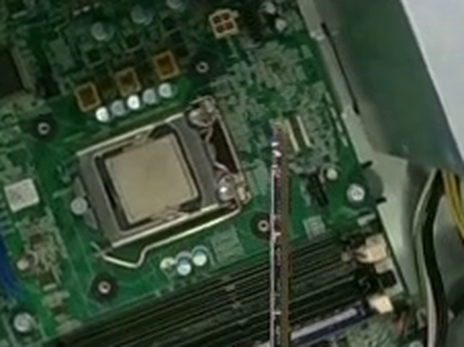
Question: Depth estimate for the processor socket, please. (in millimetres)
Answer: 353

Question: Hey, how wide's the processor socket, in millimetres?
Answer: 66

